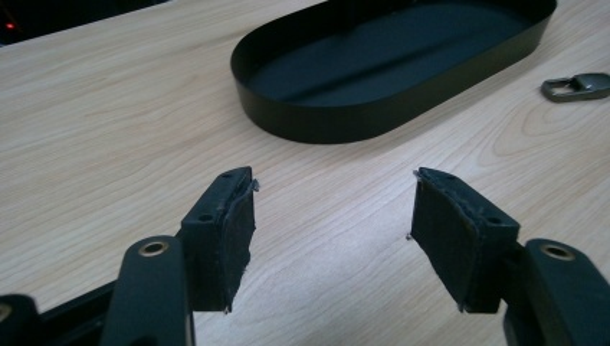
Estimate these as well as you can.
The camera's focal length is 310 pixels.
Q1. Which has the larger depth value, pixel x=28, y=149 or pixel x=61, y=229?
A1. Pixel x=28, y=149.

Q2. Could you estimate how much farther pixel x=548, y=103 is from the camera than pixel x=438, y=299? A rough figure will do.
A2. 8 cm.

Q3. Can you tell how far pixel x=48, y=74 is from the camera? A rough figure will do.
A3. 32 cm.

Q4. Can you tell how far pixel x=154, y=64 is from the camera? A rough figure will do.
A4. 31 cm.

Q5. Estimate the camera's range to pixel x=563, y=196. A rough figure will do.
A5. 17 cm.

